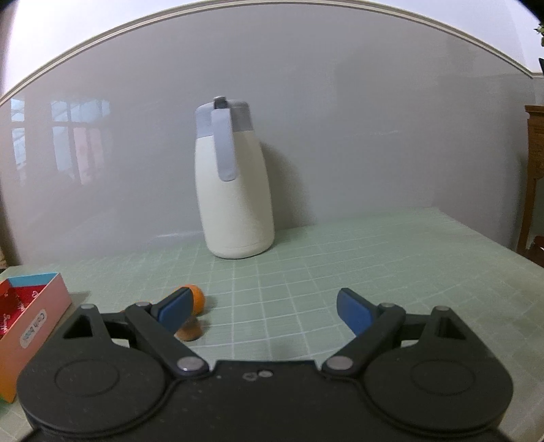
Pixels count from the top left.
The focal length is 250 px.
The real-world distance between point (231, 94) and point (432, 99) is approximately 48.5 cm.
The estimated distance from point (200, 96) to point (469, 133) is 70.0 cm.
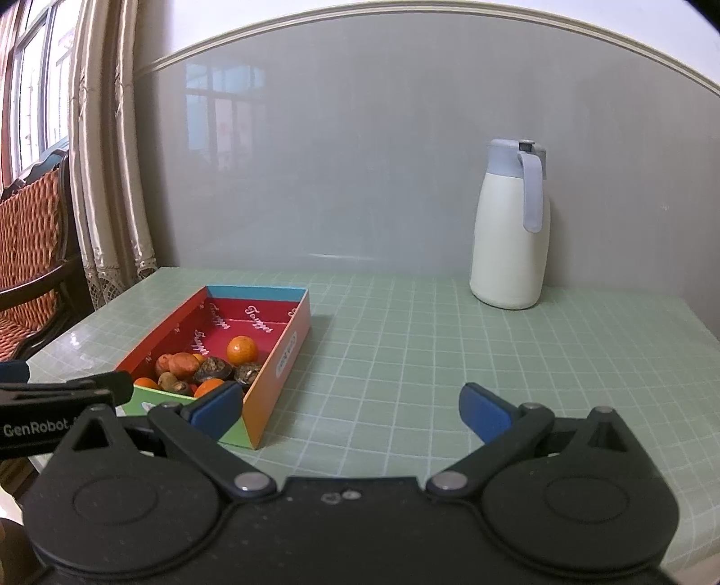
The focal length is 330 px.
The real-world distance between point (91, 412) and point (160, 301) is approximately 56.7 cm.
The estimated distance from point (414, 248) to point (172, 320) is 43.6 cm.
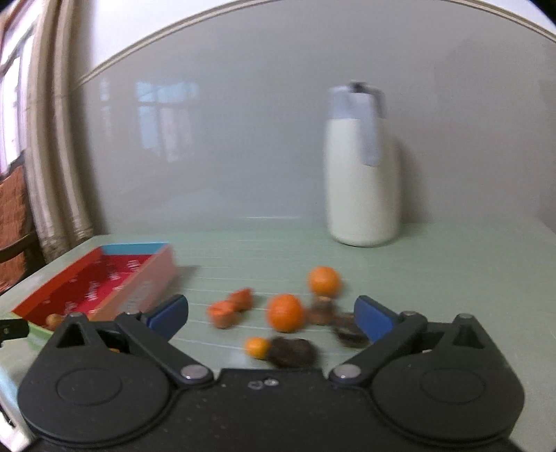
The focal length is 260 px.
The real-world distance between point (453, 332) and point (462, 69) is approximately 56.7 cm.
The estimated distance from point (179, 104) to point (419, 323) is 62.5 cm.
